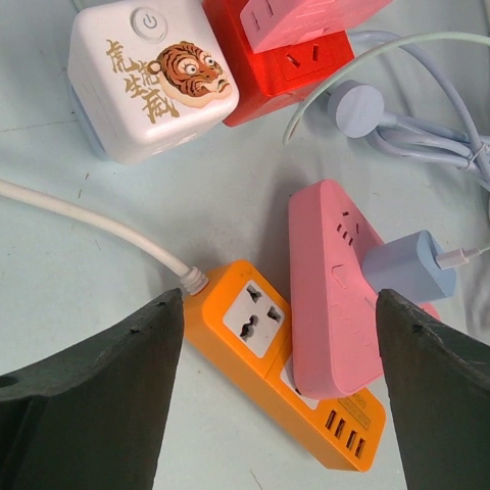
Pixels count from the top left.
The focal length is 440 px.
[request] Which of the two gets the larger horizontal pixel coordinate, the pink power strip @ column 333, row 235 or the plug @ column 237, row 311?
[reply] the pink power strip
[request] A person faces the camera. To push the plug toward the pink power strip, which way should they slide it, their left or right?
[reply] left
